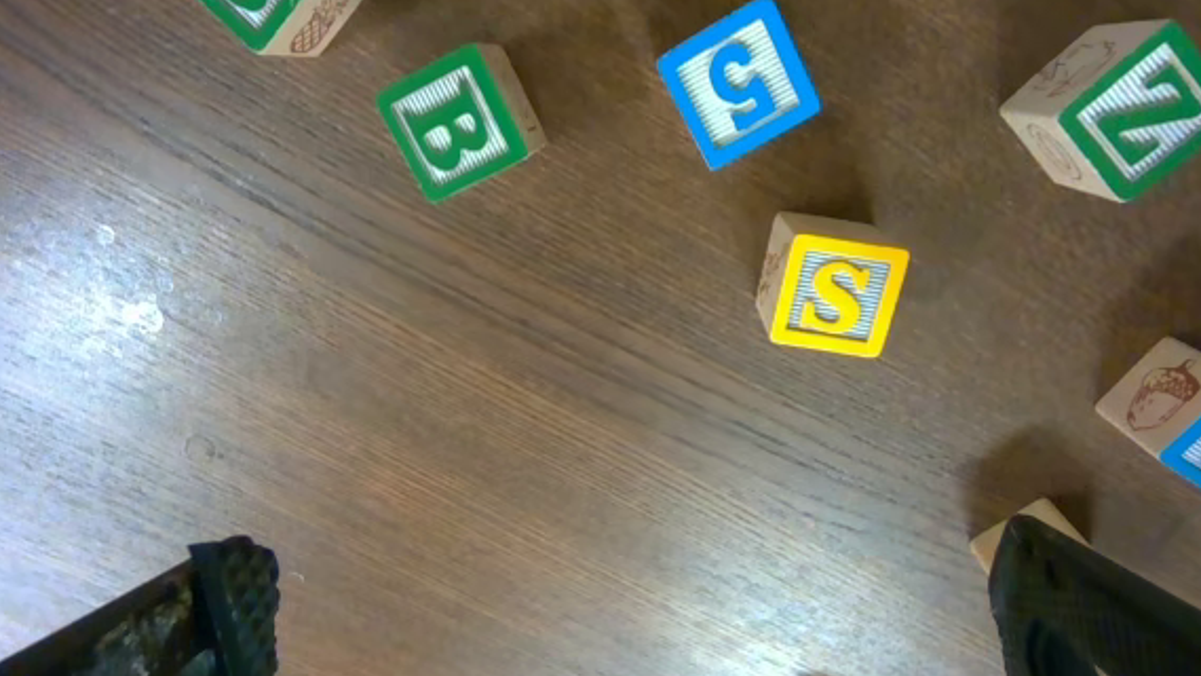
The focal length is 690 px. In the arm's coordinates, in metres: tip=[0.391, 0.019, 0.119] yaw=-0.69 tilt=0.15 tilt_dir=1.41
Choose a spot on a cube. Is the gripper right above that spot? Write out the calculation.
Cube: pixel (1121, 108)
Going straight down, the gripper lands at: (640, 307)
Offset right in the image ≈ 0.111 m
Offset up in the image ≈ 0.062 m
Image right, in the arm's axes = (cos(yaw), sin(yaw)) = (cos(-0.69), sin(-0.69)) = (0.771, -0.637)
Image up, in the arm's axes = (-sin(yaw), cos(yaw)) = (0.637, 0.771)
Move = offset right * image right + offset up * image up = 0.111 * (0.771, -0.637) + 0.062 * (0.637, 0.771) = (0.125, -0.023) m
Target = tip + move = (0.391, 0.019) + (0.125, -0.023) = (0.516, -0.004) m
Distance to move = sqrt(0.125^2 + (-0.023)^2) = 0.127 m
Lined up (within 0.02 m)? 0.127 >= 0.02, so no
